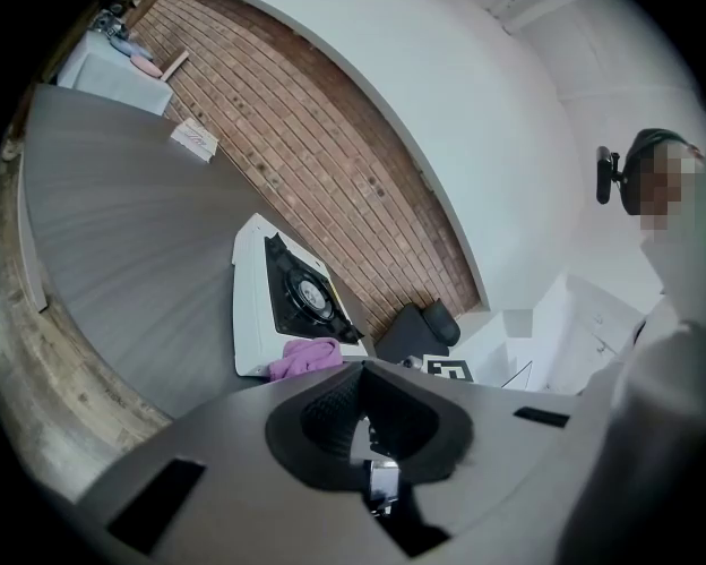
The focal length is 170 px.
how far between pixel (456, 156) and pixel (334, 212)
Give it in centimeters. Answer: around 63.6cm
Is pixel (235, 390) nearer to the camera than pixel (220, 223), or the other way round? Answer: pixel (235, 390)
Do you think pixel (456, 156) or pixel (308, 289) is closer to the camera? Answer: pixel (308, 289)
